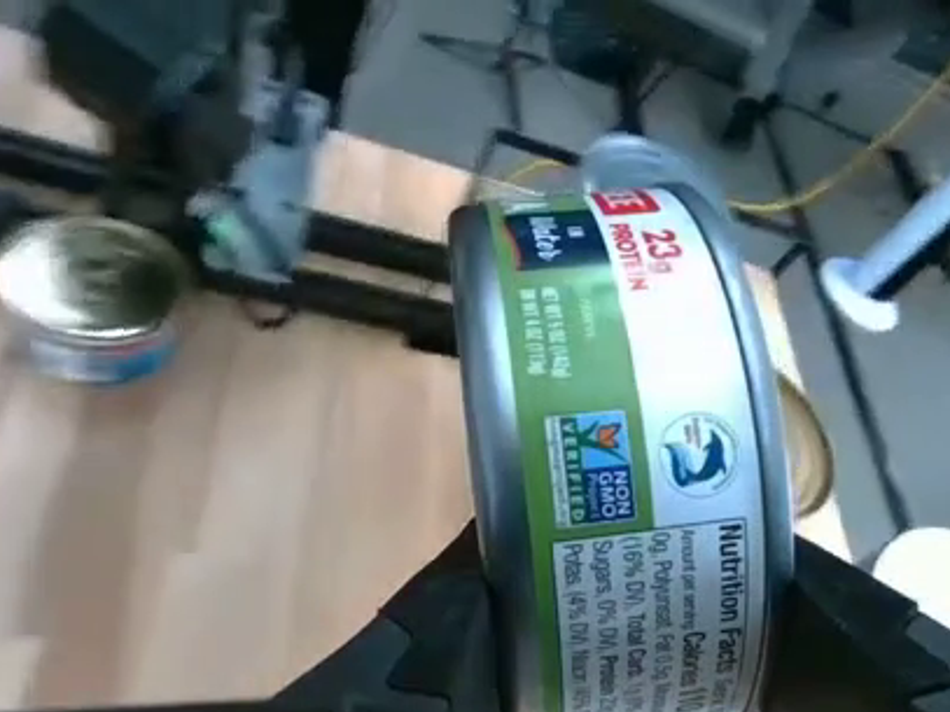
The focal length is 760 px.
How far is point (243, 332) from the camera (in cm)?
46.3
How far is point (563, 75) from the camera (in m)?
2.464
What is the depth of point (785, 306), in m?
2.303
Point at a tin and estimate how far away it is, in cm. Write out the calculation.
Position in the image: (89, 271)
Opposite edges: (66, 380), (107, 219)
Apparent size = √((107 - 66)² + (380 - 219)²) = 166 px
Real size ≈ 9.0 cm
Distance from the camera = focal length × real size / apparent size = 760 × 9.0 / 166 = 41.2 cm
